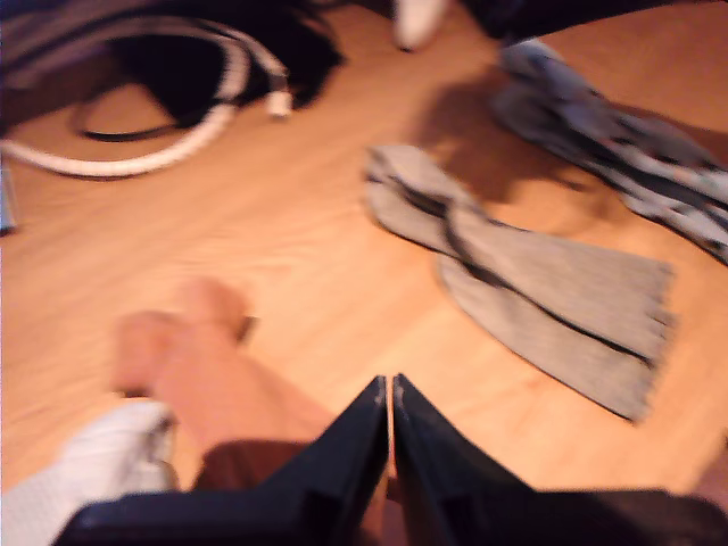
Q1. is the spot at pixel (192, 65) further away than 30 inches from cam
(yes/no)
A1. no

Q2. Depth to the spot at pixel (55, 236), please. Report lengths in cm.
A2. It's roughly 38 centimeters from the lens.

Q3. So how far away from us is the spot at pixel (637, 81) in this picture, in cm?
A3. The depth is 52 centimeters.

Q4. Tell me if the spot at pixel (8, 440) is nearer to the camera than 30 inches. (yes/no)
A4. yes

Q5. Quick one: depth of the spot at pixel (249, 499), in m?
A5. Looks like 0.06 meters.

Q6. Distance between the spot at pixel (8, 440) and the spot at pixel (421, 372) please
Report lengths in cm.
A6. Straight line: 25 centimeters.

